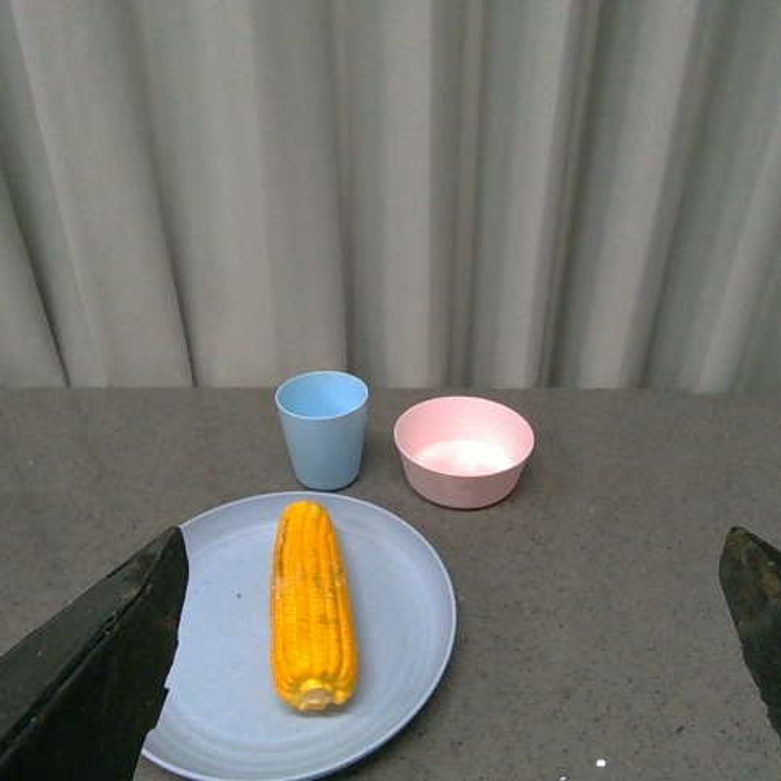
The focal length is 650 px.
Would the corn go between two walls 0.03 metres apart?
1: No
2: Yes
1

